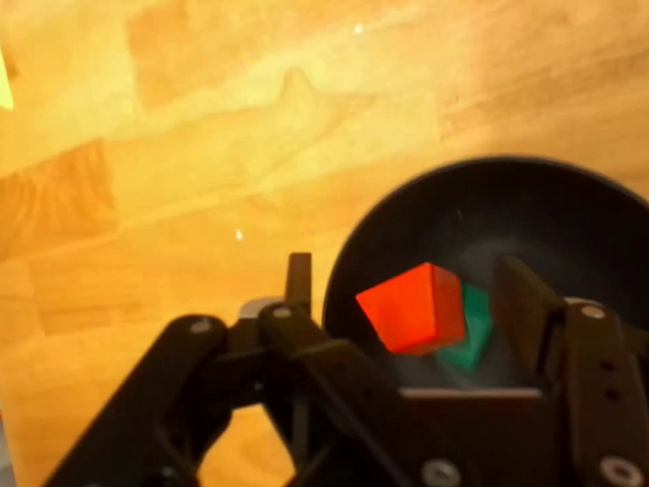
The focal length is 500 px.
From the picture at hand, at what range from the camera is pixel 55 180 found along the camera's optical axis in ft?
1.487

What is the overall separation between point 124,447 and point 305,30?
1.001ft

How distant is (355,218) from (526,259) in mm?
107

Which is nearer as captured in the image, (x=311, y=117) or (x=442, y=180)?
(x=442, y=180)

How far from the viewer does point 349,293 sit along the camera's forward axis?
0.272 meters

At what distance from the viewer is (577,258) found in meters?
0.258

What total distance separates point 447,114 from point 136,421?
257mm

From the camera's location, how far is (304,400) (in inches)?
3.86

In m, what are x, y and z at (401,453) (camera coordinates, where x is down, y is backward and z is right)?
(0.030, -0.070, 0.011)

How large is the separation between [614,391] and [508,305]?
0.227ft

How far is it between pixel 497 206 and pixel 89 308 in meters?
0.367

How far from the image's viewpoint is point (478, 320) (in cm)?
28.1

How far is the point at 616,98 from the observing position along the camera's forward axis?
25.5cm

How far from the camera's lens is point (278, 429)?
116mm

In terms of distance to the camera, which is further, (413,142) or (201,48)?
(201,48)

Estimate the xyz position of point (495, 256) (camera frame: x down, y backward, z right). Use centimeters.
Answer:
(0.7, -28.2, 9.7)

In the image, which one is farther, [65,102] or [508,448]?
[65,102]

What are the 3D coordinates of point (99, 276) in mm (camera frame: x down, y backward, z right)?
(30, -440, -201)

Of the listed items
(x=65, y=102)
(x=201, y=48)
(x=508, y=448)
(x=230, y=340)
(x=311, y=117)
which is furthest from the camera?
(x=65, y=102)

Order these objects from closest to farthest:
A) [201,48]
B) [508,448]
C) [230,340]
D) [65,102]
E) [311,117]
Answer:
1. [508,448]
2. [230,340]
3. [311,117]
4. [201,48]
5. [65,102]

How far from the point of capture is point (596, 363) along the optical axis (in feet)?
0.314

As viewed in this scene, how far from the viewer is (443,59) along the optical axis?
0.292 m

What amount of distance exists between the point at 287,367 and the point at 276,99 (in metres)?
0.273
